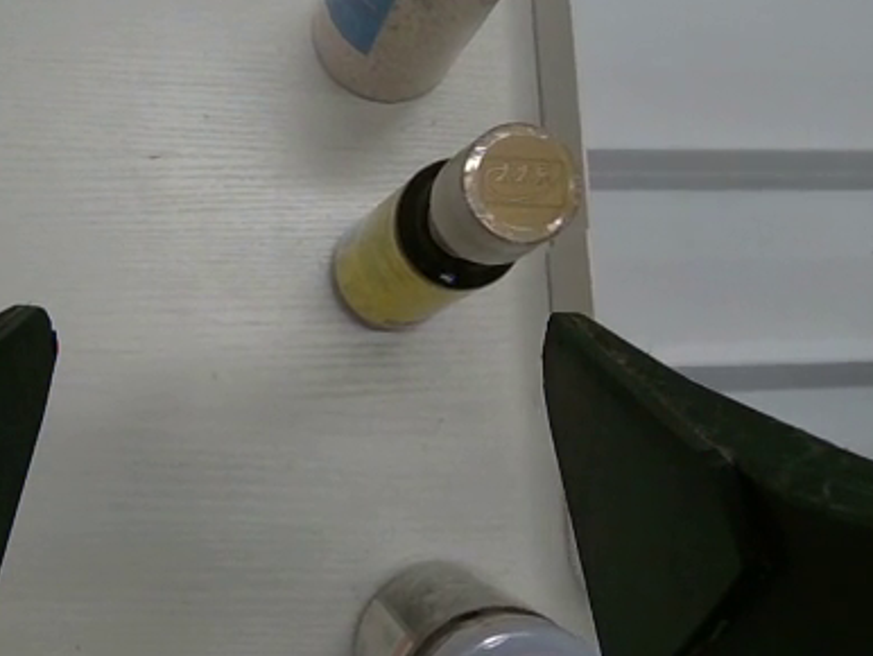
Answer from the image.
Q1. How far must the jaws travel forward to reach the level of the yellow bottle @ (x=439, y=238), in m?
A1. about 0.054 meters

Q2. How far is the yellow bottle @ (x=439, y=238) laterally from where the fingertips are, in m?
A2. right: 0.033 meters

